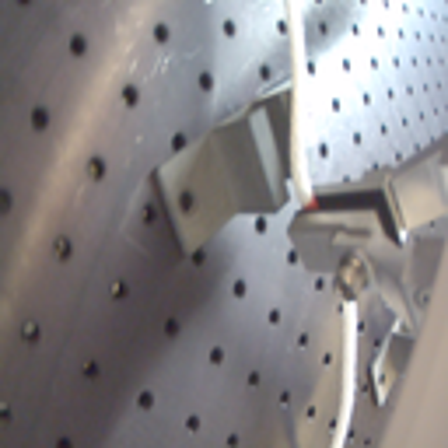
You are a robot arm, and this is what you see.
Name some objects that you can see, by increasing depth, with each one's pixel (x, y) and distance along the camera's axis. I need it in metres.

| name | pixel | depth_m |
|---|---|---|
| metal bracket | [243, 166] | 0.139 |
| metal bracket | [397, 348] | 0.231 |

